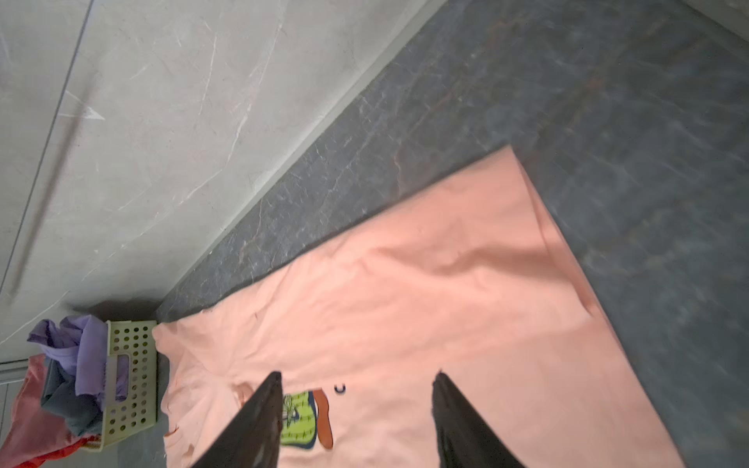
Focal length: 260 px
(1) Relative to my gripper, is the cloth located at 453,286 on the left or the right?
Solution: Right.
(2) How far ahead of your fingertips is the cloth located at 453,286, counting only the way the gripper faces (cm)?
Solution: Roughly 12.7 cm.
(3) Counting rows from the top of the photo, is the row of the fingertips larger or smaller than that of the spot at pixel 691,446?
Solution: Smaller.
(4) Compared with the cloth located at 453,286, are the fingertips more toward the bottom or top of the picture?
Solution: Bottom.
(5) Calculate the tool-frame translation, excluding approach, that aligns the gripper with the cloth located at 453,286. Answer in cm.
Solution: 8.8 cm to the right, 5.7 cm down.
